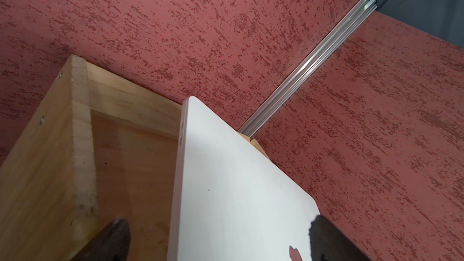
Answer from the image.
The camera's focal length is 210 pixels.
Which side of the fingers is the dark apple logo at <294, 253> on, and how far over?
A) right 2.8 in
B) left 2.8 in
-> A)
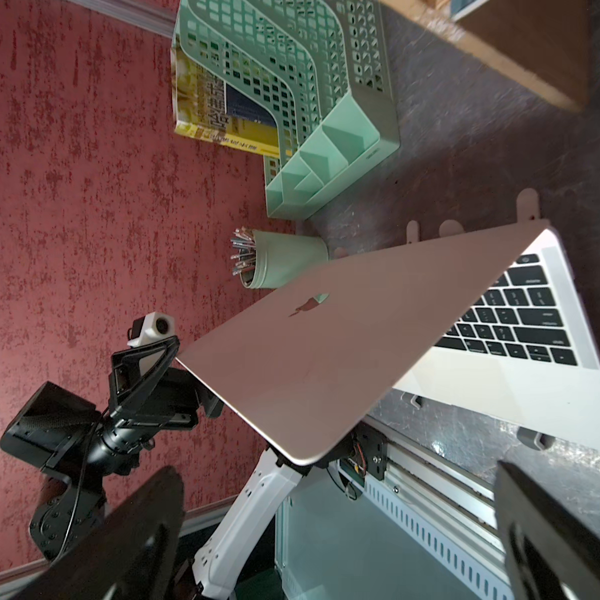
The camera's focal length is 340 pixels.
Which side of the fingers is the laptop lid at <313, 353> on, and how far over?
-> Left 0.5 in.
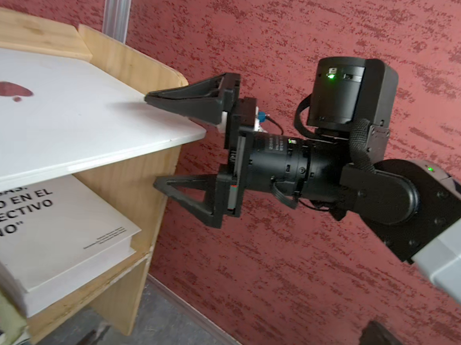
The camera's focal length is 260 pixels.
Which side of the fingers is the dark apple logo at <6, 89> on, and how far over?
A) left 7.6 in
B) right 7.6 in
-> A)
